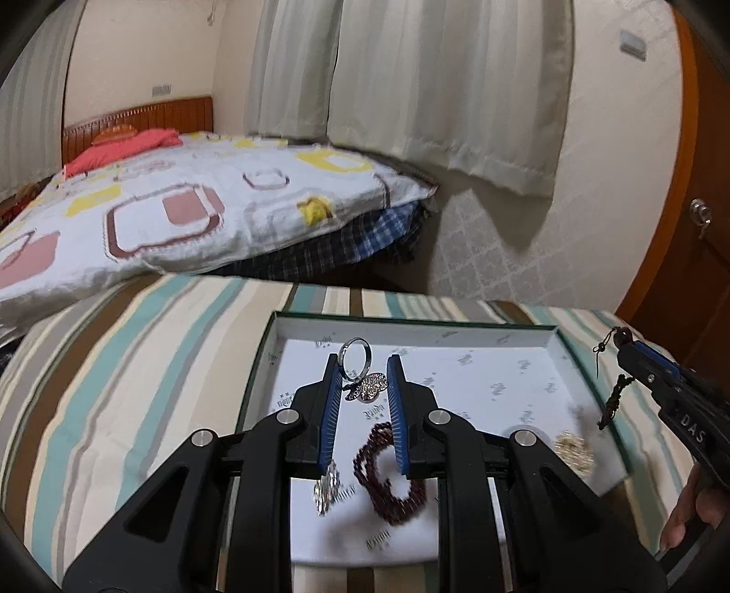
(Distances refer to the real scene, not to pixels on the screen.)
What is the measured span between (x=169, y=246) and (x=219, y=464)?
477 millimetres

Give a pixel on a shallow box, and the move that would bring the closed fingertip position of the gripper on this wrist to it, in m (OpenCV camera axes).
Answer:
(413, 326), offset (0.048, -0.003, 0.144)

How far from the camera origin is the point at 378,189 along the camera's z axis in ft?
2.398

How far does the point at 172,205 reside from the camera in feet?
1.515

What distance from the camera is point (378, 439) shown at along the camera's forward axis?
19.3cm

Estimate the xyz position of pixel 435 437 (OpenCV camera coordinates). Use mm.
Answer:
(20, 40, 70)

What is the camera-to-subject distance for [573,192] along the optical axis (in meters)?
0.590

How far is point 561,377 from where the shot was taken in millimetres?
265

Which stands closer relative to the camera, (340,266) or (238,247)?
(238,247)

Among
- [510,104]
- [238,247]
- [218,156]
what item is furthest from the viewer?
[218,156]

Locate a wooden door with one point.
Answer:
[703,229]

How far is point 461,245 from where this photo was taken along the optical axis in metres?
0.915

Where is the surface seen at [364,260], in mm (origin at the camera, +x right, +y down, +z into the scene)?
(0, -92, 754)

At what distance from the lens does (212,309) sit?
0.305 metres

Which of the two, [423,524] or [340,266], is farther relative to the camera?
[340,266]

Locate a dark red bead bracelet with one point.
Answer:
(393, 476)

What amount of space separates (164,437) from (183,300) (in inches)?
7.71

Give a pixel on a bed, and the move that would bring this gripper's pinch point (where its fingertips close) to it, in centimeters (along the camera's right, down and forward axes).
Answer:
[183, 205], offset (-37.9, -22.0, 34.6)

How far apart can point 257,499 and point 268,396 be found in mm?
189

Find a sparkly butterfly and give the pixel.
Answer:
[367, 387]

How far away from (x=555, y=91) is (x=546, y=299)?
63.0 centimetres

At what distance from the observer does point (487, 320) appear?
364 millimetres
